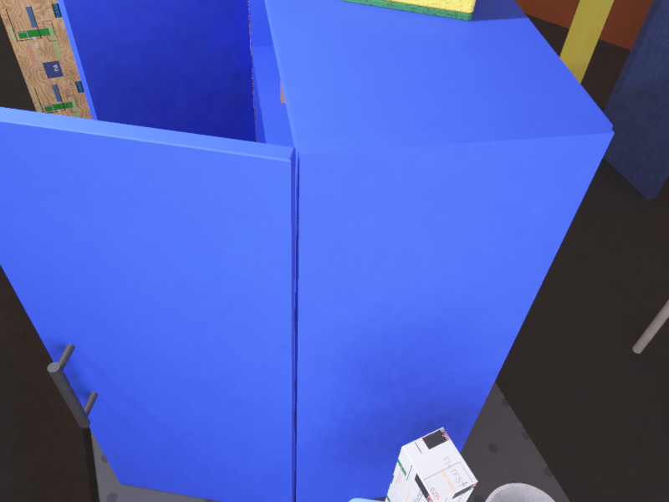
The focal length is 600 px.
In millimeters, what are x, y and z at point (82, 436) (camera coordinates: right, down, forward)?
(-681, 501, 1633)

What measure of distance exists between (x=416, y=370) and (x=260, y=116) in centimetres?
50.5

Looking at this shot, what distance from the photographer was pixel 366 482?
799 mm

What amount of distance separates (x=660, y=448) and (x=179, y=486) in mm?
1462

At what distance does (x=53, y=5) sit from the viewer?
113.3 centimetres

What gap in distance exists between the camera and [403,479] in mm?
452

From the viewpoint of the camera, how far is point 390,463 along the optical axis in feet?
2.505

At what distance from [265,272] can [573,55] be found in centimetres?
179.6

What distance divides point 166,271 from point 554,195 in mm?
297

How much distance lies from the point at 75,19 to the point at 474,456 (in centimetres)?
77.6

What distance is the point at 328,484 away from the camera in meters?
0.780

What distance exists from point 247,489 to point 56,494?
0.648 m

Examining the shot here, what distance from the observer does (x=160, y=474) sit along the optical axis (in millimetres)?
793

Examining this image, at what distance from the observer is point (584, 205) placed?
2.383 meters

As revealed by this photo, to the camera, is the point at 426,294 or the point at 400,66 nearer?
the point at 400,66

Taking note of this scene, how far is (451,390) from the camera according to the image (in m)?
0.644

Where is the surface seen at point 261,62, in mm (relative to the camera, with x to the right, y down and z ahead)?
(-99, -255, 818)

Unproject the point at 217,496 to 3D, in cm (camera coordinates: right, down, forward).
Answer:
(-15.8, 33.3, 82.0)

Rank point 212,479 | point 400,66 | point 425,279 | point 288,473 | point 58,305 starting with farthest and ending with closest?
point 212,479, point 288,473, point 58,305, point 425,279, point 400,66

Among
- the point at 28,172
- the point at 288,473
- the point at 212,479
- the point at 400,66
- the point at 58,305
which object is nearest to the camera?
the point at 28,172

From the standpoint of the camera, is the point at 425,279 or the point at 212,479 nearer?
the point at 425,279

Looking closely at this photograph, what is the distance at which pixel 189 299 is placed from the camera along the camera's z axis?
49.2 cm

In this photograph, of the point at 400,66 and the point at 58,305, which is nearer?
the point at 400,66
